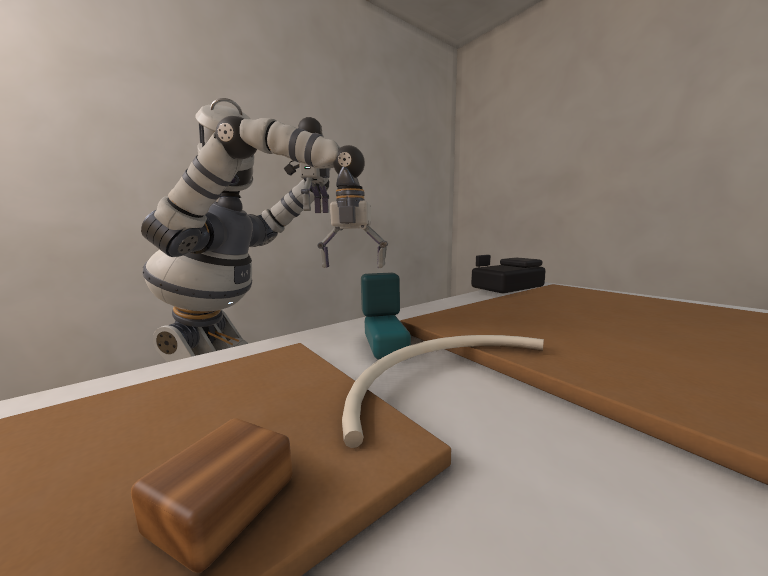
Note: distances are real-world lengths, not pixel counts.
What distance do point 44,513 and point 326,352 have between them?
44.1 centimetres

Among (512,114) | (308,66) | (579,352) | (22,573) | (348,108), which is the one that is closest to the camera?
(22,573)

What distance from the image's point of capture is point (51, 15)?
1352 millimetres

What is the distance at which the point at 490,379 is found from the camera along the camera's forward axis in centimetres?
54.0

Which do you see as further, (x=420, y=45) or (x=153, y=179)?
(x=420, y=45)

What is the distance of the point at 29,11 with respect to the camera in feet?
4.308

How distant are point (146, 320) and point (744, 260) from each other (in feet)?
10.983

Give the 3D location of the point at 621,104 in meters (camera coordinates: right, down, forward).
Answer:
(1.563, -1.208, 2.003)

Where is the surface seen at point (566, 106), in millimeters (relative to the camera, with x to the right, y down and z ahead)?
(1349, -1342, 2251)

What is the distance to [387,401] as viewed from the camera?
47.7 cm

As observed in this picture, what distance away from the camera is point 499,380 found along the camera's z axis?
53.6cm

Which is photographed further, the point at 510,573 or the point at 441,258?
the point at 441,258

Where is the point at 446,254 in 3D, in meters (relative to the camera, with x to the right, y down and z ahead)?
(0.662, -0.355, 3.222)

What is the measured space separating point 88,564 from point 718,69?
112.82 inches

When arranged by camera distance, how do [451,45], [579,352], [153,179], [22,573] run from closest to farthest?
[22,573]
[579,352]
[153,179]
[451,45]

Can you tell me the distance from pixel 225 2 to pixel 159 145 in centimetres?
91.5

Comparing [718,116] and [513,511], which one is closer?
[513,511]

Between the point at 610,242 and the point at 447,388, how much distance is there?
2270 millimetres

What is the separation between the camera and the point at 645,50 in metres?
1.879

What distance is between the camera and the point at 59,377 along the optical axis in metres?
1.533

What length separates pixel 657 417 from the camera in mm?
381

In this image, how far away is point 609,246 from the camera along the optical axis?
215.8cm

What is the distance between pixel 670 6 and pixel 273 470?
2935 mm
